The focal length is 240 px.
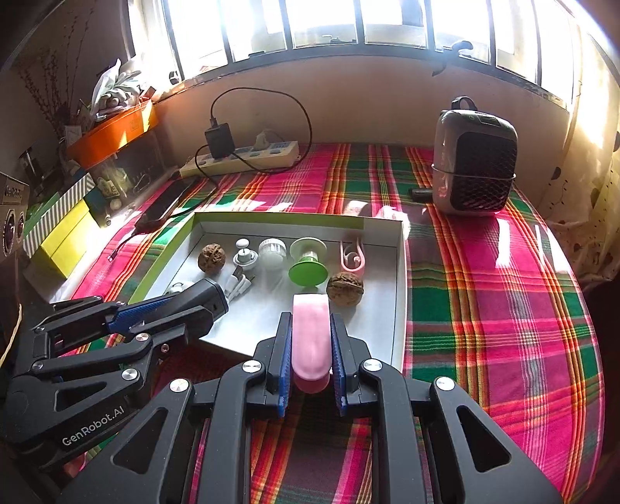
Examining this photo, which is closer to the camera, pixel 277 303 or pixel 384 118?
pixel 277 303

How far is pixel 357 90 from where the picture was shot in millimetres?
374

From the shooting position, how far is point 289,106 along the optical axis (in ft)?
1.391

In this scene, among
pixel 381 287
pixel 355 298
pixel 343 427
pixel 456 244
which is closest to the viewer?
pixel 343 427

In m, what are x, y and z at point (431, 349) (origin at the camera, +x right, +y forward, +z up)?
(0.095, 0.157, -0.069)

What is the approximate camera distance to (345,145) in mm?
448

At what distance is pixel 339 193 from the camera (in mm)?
319

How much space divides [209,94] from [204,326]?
1.758ft

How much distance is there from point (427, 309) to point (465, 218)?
0.155 meters

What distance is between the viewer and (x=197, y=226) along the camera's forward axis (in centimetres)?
27.6

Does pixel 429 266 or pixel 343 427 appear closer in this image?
pixel 343 427

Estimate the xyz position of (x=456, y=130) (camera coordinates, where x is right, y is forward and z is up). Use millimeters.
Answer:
(154, 185, 135)

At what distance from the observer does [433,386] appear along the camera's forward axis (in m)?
0.064

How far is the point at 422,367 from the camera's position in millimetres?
150

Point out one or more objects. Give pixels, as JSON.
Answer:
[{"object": "orange tray", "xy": [112, 132]}, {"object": "box", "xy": [401, 295]}]

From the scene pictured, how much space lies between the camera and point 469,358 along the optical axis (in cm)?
14.4

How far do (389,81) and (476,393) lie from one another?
492 millimetres

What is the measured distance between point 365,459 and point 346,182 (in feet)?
1.101
